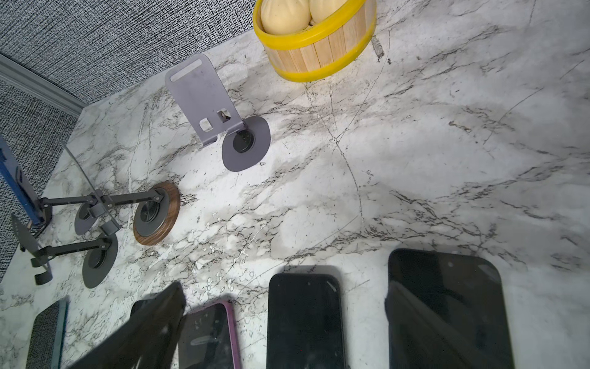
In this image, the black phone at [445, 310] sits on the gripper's right.
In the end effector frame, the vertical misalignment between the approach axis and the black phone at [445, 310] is 63 mm down.
